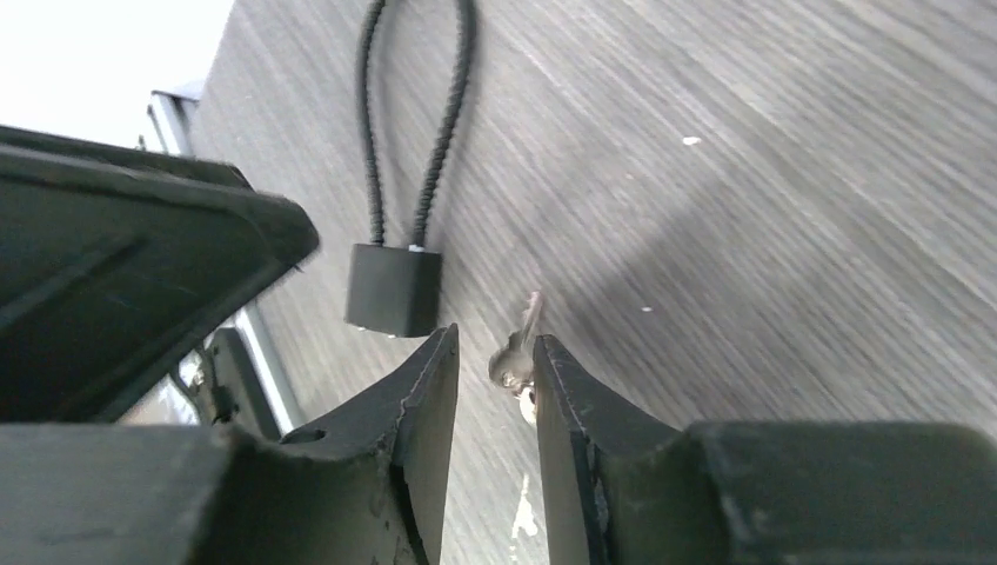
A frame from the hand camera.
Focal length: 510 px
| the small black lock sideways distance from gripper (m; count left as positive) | 0.034 |
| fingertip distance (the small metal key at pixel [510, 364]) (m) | 0.024 |
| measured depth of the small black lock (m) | 0.181 |
